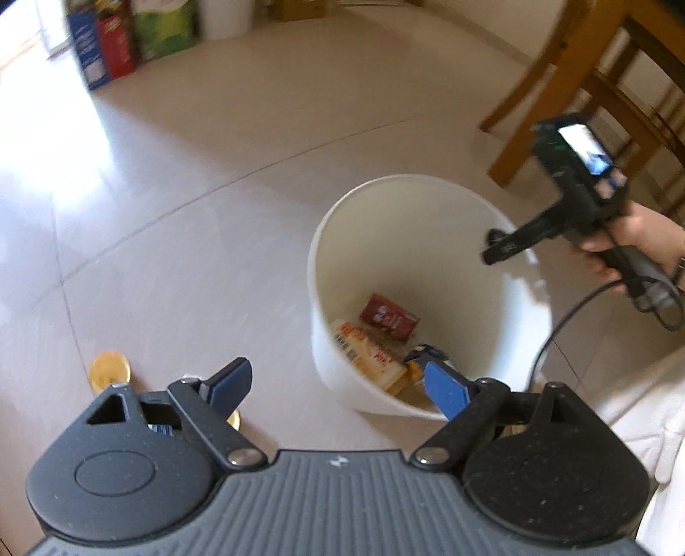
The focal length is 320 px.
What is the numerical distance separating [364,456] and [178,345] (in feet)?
1.595

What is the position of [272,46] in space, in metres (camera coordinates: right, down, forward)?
(-0.245, -0.927, 0.920)

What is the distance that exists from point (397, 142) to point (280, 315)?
530 mm

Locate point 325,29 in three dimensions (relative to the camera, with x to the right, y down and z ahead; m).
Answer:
(-0.055, -1.162, 1.054)

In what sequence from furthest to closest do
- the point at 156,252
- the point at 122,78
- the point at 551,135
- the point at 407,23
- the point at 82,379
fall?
the point at 407,23, the point at 122,78, the point at 156,252, the point at 82,379, the point at 551,135

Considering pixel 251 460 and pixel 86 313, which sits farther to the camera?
pixel 86 313

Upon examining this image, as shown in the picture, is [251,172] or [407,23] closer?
[251,172]

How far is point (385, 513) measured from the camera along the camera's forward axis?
47mm

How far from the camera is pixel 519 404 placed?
3.46 inches

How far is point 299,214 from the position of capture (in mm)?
599

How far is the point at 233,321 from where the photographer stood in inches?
19.69

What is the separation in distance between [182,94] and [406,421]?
1020 mm

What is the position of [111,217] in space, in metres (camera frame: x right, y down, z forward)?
(-0.480, -0.163, 0.545)

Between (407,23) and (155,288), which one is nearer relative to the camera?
(155,288)

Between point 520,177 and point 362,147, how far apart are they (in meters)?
0.468

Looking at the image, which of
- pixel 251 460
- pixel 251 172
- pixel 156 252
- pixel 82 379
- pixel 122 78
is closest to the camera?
pixel 251 460

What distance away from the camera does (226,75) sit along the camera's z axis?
0.799 metres

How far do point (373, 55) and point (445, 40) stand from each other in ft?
2.102

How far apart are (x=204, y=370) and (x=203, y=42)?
4.215 ft

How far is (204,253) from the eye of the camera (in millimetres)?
540

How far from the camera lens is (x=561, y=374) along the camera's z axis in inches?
21.58

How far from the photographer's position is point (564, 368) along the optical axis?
0.555 meters

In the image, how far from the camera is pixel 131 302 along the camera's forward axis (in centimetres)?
48.3
